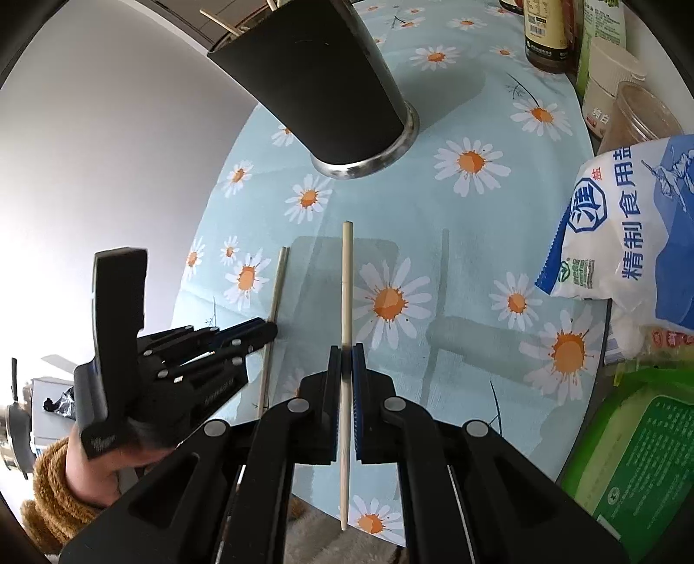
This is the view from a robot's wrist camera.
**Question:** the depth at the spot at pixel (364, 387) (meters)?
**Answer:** 0.089 meters from the camera.

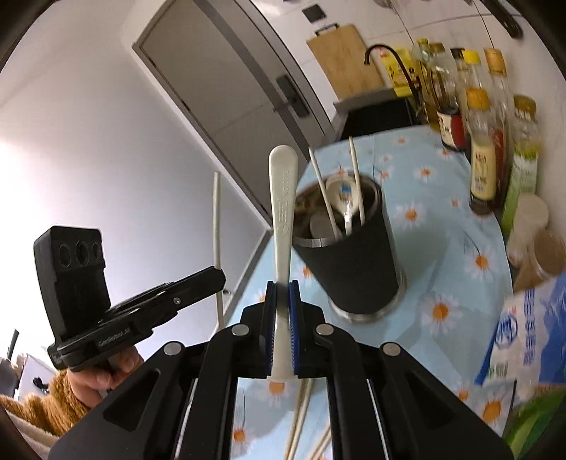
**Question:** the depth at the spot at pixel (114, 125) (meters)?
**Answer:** 0.967 meters from the camera.

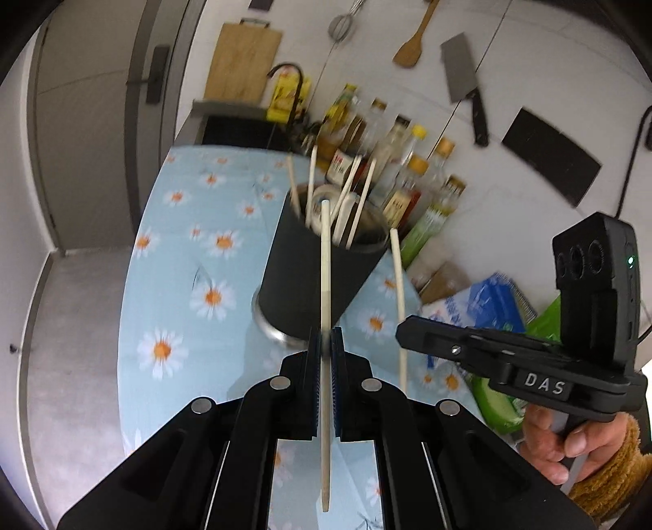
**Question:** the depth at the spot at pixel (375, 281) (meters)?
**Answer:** 0.432 meters from the camera.

